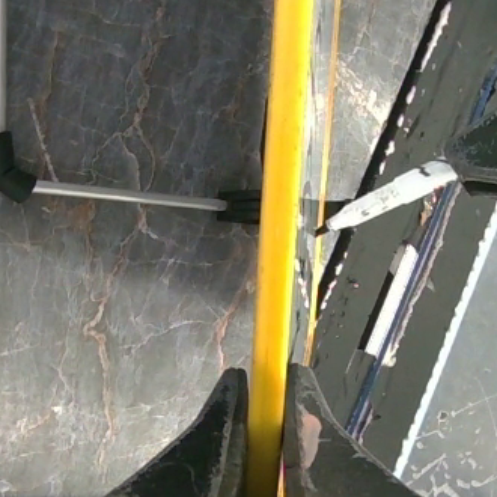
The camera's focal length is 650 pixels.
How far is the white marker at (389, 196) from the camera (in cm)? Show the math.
Real size ≈ 4.9 cm
Edge pixels: (325, 229), (449, 167)
Apparent size = √((449 − 325)² + (229 − 167)²) = 139 px
Depth = focal length × real size ÷ apparent size = 650 × 4.9 ÷ 139 = 22.9 cm
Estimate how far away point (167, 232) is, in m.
0.280
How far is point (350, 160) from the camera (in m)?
0.344
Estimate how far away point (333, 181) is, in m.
0.340
